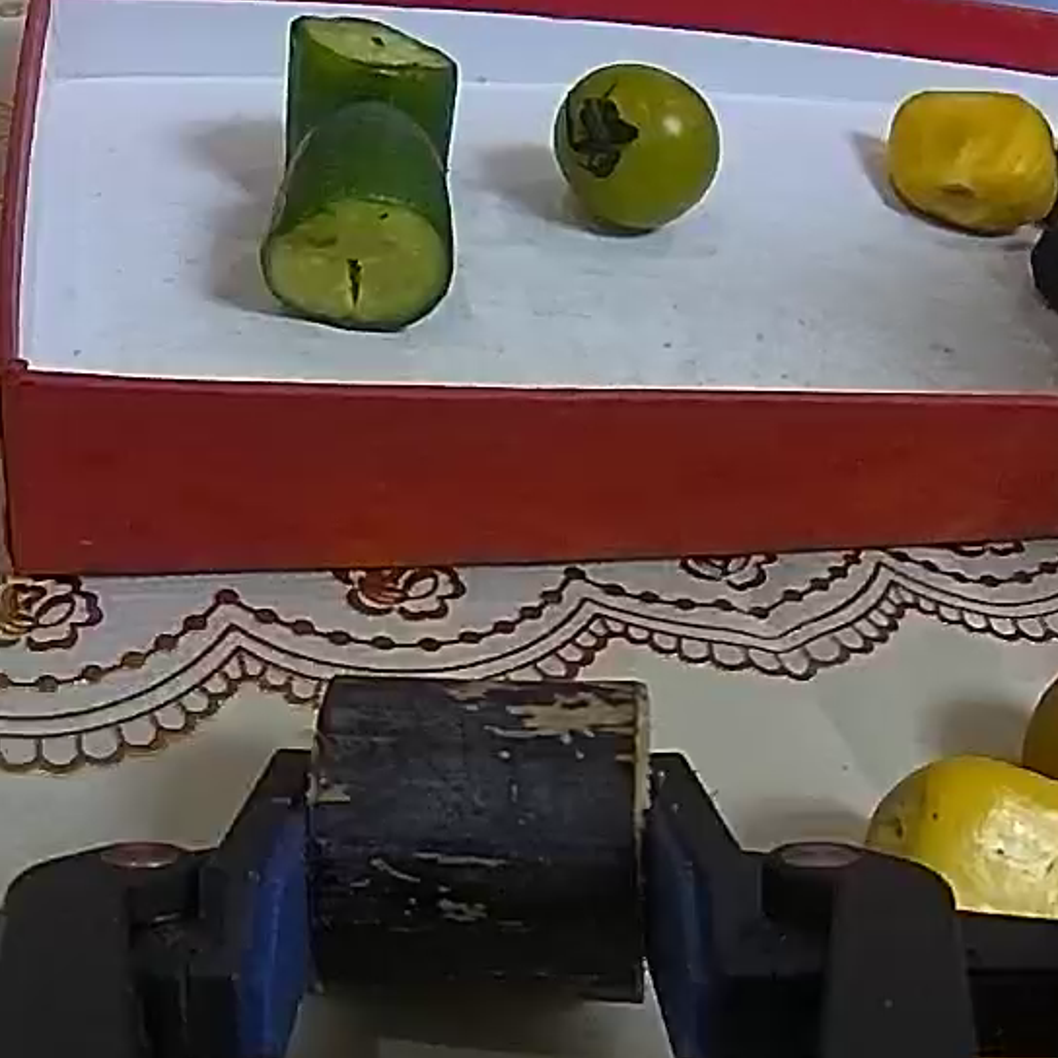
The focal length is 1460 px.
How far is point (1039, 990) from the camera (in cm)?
9.0
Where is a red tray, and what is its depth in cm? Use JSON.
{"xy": [592, 395], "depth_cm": 19.8}
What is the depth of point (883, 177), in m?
0.356
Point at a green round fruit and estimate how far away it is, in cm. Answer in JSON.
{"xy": [636, 131], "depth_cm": 28.5}
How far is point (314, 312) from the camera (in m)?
0.254
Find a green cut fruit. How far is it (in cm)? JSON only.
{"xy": [354, 255], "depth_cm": 24.5}
